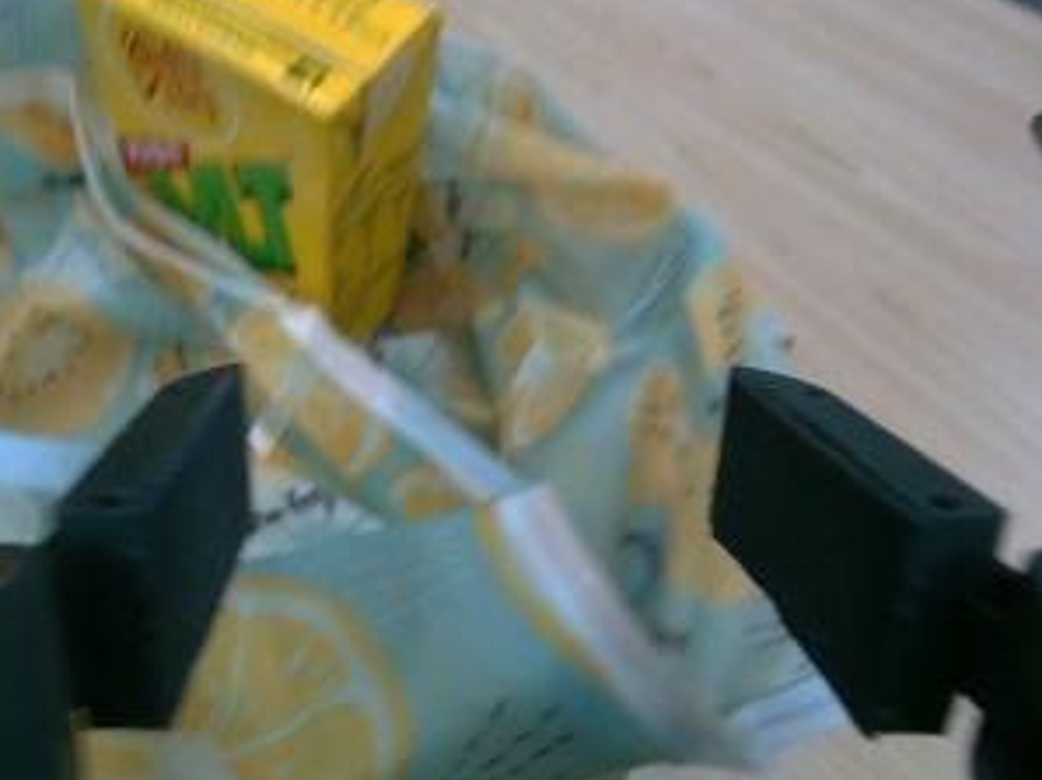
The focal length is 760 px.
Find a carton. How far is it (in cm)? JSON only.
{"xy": [263, 50], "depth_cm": 14.1}
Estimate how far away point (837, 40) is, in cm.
35.2
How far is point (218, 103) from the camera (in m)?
0.151
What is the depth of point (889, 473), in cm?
7.2
